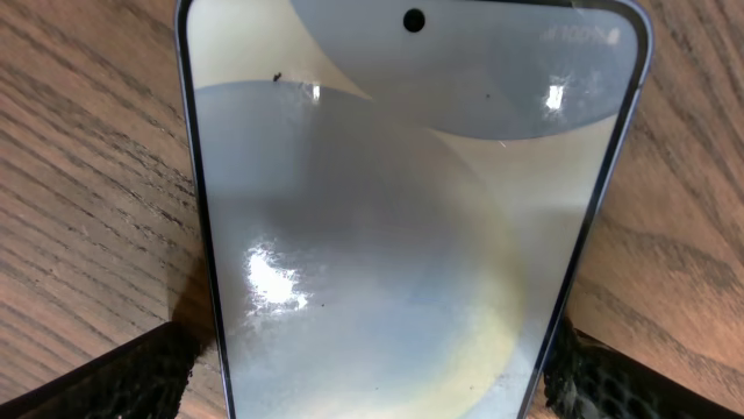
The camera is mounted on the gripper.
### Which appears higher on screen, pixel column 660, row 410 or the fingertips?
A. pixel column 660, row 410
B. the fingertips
B

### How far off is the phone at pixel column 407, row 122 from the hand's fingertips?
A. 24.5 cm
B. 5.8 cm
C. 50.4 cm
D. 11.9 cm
B

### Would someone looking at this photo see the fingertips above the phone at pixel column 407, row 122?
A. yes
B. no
B

